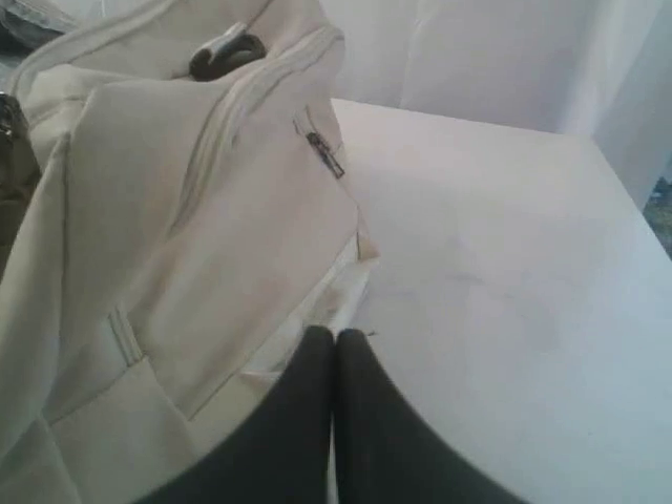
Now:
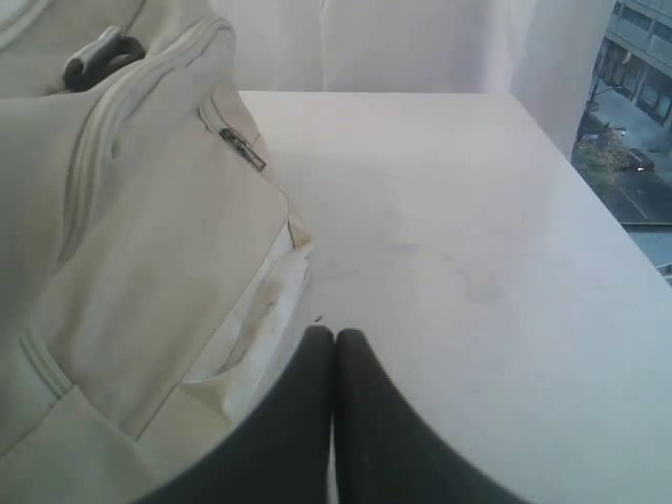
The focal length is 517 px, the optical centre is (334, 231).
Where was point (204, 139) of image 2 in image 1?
[293, 140]
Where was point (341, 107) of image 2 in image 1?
[418, 127]
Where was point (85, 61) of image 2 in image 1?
[213, 53]
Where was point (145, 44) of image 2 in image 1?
[266, 44]
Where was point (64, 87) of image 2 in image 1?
[187, 74]
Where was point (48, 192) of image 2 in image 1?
[170, 173]
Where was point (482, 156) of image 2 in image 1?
[556, 201]
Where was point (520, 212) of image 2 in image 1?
[590, 265]
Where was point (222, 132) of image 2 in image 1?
[309, 136]
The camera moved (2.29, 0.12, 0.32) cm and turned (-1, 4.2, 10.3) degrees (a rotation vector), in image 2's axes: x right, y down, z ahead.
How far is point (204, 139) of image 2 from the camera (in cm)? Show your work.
Match in image 1: (293, 140)
Lens distortion: small
Without the rotation = (293, 140) rotated by (1, -4.2, -10.3) degrees = (238, 142)
Disparity in x = 238 − 204 = 34 px
Pixels from centre = 238 − 334 = -96 px
Depth = (focal length × move right − pixels from centre × move ahead) / disparity = (517 × 2.29 − (-96) × 0.32) / 34 = (1183.93 − (-30.72)) / 34 = 1214.65 / 34 = 35.7 cm
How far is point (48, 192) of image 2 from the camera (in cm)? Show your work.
Match in image 1: (170, 173)
Lens distortion: small
Without the rotation = (170, 173) rotated by (1, -4.2, -10.3) degrees = (118, 197)
Disparity in x = 118 − 48 = 70 px
Pixels from centre = 118 − 334 = -216 px
Depth = (focal length × move right − pixels from centre × move ahead) / disparity = (517 × 2.29 − (-216) × 0.32) / 70 = (1183.93 − (-69.12)) / 70 = 1253.05 / 70 = 17.9 cm
